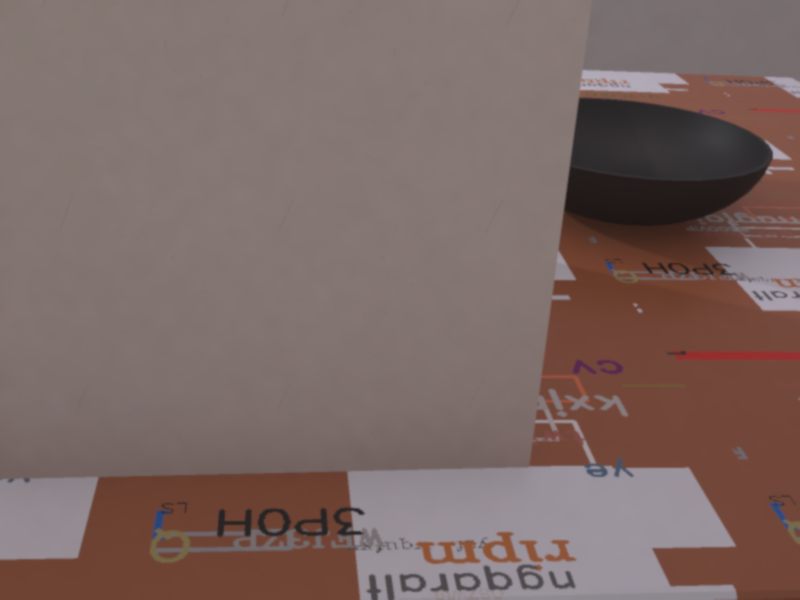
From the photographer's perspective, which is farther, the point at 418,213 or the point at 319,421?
the point at 319,421

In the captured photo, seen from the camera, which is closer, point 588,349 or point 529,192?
point 529,192

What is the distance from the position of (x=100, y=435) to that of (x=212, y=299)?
72 mm

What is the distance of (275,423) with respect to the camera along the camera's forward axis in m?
0.415

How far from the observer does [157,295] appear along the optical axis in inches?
15.18

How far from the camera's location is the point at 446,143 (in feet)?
1.228

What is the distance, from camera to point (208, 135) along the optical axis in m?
0.362

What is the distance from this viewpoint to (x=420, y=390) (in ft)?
1.368

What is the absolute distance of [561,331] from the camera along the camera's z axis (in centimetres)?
55.4

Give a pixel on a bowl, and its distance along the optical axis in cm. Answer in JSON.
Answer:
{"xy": [658, 154], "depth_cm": 78.6}

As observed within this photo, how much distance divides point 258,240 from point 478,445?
0.411 ft

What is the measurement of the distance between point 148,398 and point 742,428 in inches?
10.23

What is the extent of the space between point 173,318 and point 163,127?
0.236ft

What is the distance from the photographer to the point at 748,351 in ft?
1.794

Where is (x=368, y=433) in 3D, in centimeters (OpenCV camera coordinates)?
(-1.2, 5.3, 42.3)

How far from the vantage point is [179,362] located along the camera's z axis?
39.8 centimetres

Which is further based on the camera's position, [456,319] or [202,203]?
[456,319]

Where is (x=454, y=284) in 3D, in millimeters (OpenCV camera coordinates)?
(20, -6, 399)
